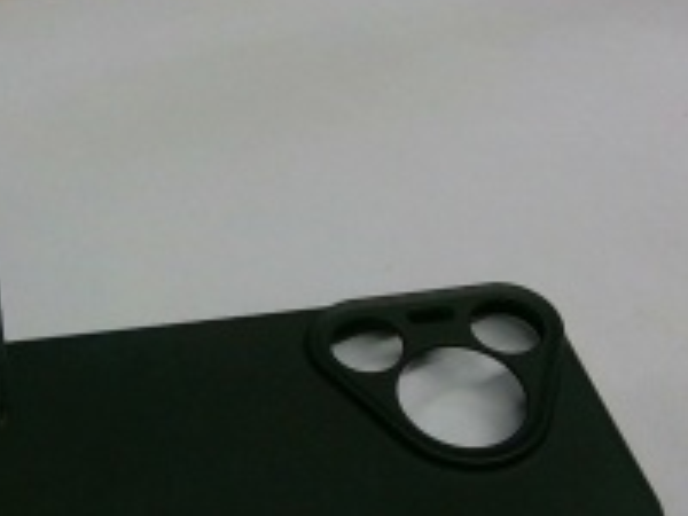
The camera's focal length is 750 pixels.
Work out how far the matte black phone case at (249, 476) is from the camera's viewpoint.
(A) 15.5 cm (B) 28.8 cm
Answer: (A) 15.5 cm
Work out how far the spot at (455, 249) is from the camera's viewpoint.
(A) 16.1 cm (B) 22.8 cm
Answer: (B) 22.8 cm
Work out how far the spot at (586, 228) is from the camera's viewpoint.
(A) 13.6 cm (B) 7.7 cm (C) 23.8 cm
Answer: (C) 23.8 cm
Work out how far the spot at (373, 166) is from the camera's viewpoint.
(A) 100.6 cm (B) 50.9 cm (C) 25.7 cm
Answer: (C) 25.7 cm
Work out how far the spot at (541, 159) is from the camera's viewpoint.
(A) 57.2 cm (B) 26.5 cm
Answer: (B) 26.5 cm
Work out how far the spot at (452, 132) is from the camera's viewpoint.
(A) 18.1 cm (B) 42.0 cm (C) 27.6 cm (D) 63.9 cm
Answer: (C) 27.6 cm
